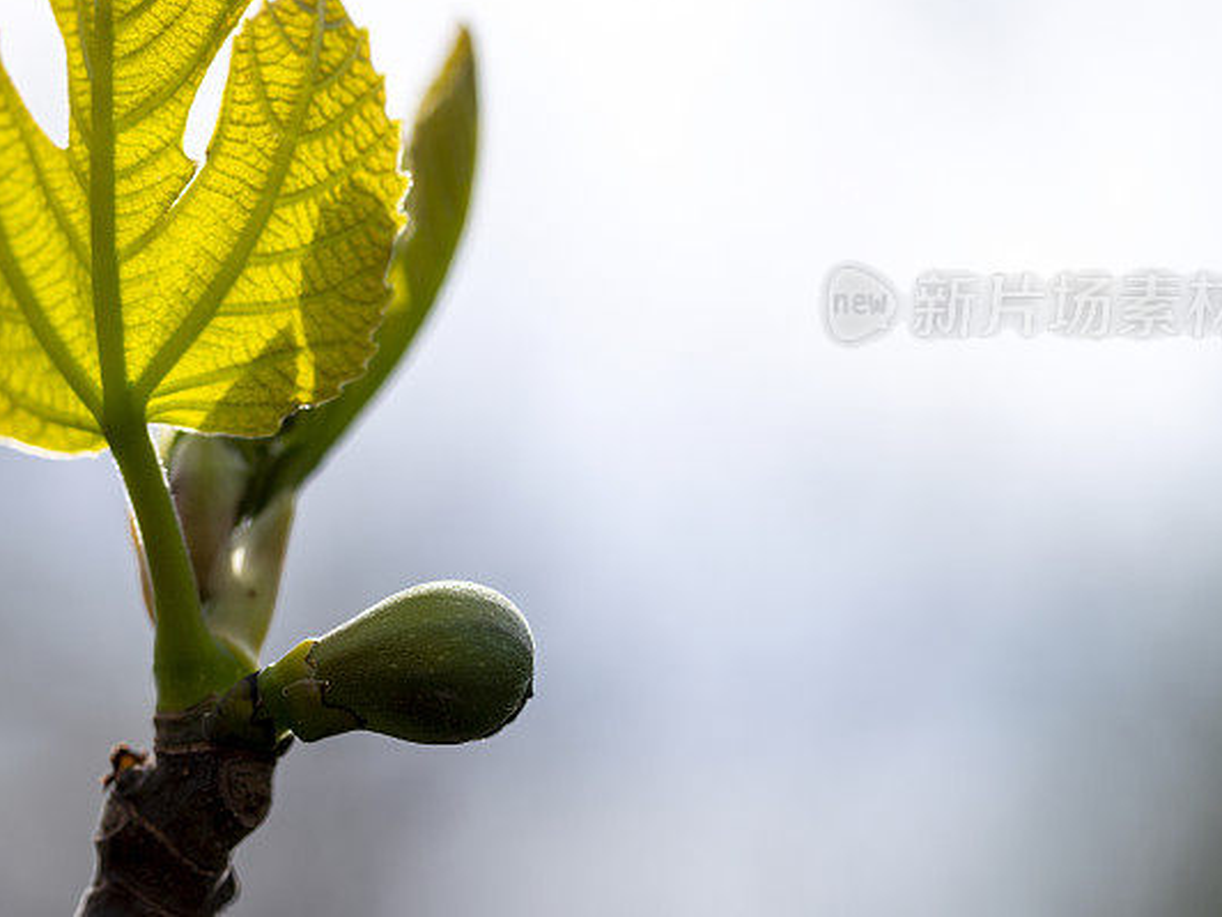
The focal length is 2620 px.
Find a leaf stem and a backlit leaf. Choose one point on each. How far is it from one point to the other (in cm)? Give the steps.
Leaf stem: pixel (168, 580), depth ≈ 19.1 cm
Backlit leaf: pixel (125, 187), depth ≈ 19.3 cm
Gap in the image plane ≈ 2.9 cm
Depth gap = 19.3 − 19.1 = 0.2 cm
Distance = √(gap in the image plane² + depth gap²) = √(2.9² + 0.2²) = 2.9 cm
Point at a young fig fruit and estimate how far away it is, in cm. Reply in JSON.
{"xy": [410, 669], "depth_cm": 18.5}
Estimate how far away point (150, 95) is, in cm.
19.3
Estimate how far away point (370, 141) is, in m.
0.191
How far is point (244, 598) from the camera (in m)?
0.201
